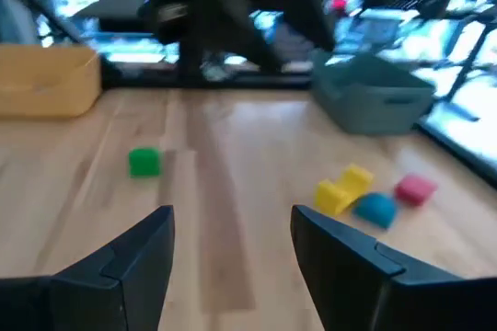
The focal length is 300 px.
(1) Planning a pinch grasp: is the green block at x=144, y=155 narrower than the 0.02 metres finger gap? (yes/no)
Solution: no
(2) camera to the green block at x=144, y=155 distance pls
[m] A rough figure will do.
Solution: 0.35
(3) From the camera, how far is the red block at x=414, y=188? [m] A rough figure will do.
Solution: 0.33
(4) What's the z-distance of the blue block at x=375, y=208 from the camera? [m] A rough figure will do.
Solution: 0.30
